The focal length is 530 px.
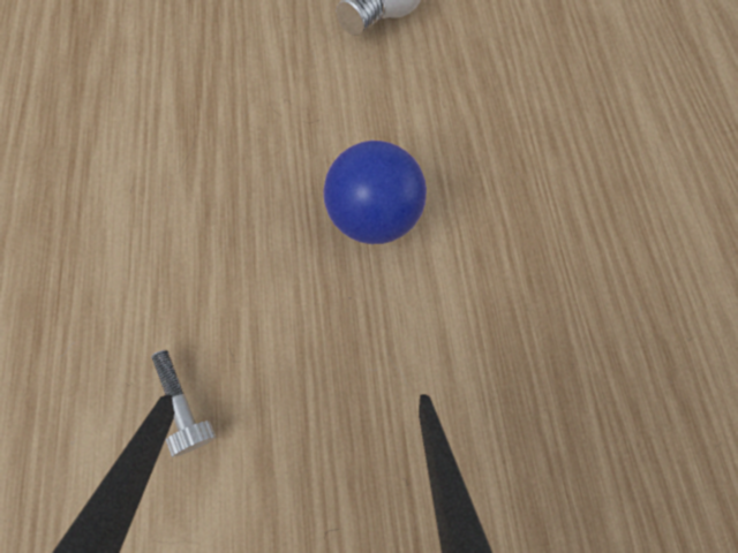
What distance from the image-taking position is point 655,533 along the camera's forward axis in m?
0.195

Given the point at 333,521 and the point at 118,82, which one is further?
the point at 118,82

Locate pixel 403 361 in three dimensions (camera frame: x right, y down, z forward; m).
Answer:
(0.013, 0.032, 0.202)

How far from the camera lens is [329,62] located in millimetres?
252

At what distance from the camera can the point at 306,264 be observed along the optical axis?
0.210 m

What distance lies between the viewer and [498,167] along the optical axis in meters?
0.247

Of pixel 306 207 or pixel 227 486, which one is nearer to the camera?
pixel 227 486

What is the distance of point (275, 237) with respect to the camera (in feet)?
0.694

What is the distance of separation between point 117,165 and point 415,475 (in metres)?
0.165

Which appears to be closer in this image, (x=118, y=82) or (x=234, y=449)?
(x=234, y=449)

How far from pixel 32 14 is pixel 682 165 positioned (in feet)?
1.030

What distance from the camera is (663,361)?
22.4cm

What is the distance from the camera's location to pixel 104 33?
23.3 cm

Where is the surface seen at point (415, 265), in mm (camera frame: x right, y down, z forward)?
(19, -5, 219)

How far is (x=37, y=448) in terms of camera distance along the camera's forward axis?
16.8 cm

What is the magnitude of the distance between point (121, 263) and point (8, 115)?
0.079 meters

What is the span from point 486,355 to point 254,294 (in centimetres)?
9.4

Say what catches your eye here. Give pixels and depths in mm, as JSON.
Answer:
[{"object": "bolt", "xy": [183, 418], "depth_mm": 170}, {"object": "ball", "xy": [375, 192], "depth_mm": 185}]
